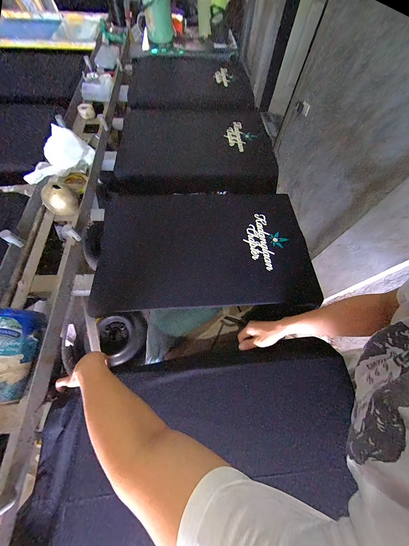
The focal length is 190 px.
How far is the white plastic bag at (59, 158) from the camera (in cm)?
60.7
